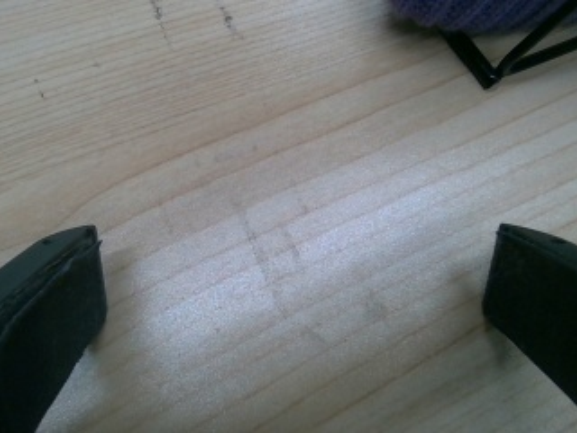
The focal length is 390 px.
In the depth comparison of the point at [103, 388] and the point at [38, 67], the closer one is the point at [103, 388].
In the depth comparison of the point at [269, 46] and the point at [94, 193], the closer one is the point at [94, 193].
In the depth comparison of the point at [478, 145] and the point at [36, 405], the closer one is the point at [36, 405].
The image puts the point at [527, 193] at a depth of 112 mm.
The 3D distance between the point at [94, 193] and the point at [527, 193] comes to 118 mm.
The 3D distance between the point at [103, 388] and the point at [38, 67] comes to 98 mm.
The real-world distance between the point at [36, 405] and the point at [478, 145] is approximately 122 mm.
